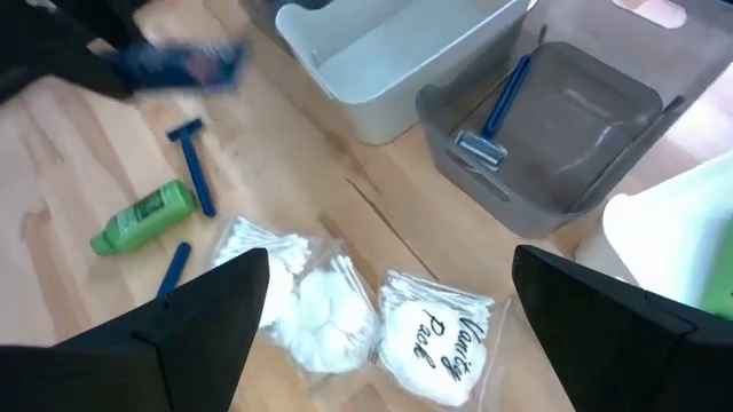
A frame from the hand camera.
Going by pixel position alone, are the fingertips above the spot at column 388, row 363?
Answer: Yes.
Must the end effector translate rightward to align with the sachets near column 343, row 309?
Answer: No.
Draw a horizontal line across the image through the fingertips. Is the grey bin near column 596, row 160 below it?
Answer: No.
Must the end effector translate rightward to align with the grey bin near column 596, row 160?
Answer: Yes.
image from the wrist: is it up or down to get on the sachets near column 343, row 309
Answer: down
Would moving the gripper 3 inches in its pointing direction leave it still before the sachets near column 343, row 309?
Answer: Yes.
